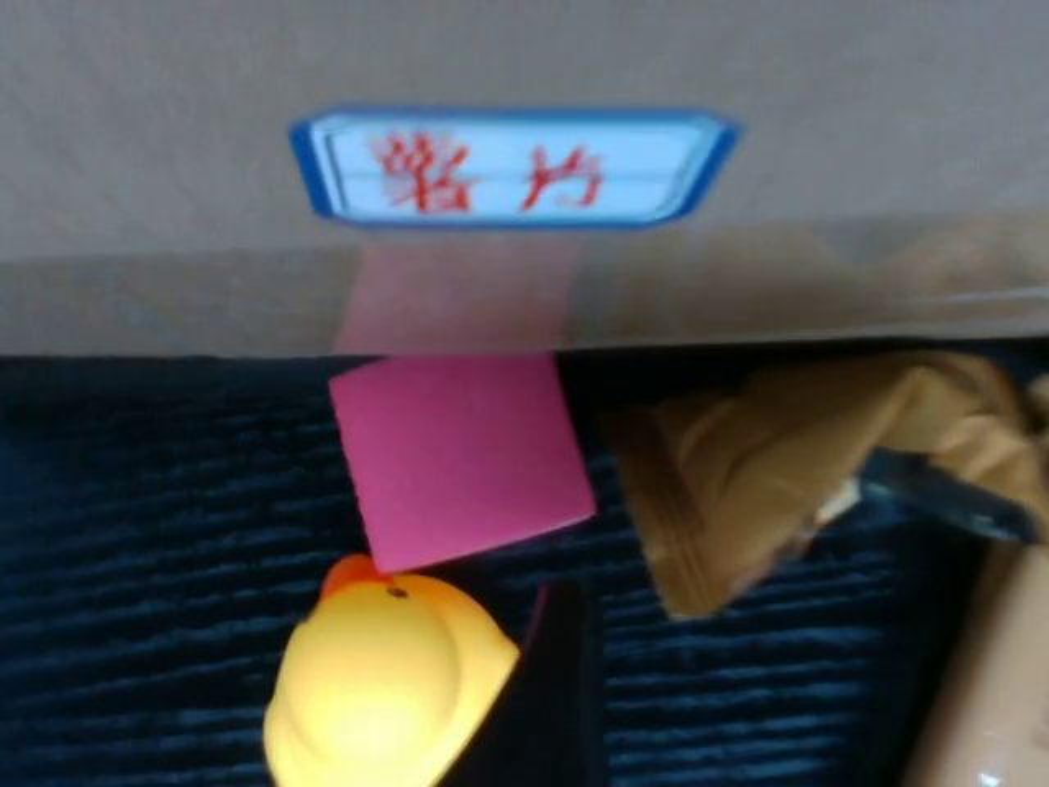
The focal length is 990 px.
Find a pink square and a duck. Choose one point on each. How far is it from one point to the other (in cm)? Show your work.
Pink square: pixel (458, 451), depth ≈ 15.9 cm
Duck: pixel (384, 687), depth ≈ 14.9 cm
Gap across the image ≈ 3.6 cm
Depth gap = 15.9 - 14.9 = 1.0 cm
Distance = √(gap across the image² + depth gap²) = √(3.6² + 1.0²) = 3.7 cm
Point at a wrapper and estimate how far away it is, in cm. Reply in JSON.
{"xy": [771, 468], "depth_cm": 16.0}
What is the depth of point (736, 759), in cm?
18.3
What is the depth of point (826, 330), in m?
0.148
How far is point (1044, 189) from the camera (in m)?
0.095
